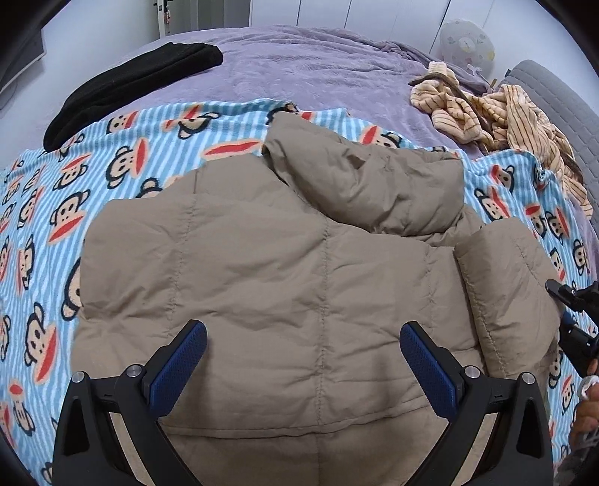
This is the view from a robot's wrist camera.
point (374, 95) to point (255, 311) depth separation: 285 millimetres
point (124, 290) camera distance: 118 millimetres
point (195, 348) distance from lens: 94 millimetres
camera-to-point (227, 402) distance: 110 millimetres
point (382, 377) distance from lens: 125 millimetres
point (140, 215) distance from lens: 138 millimetres
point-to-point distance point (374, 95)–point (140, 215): 526 millimetres
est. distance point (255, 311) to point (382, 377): 91 millimetres
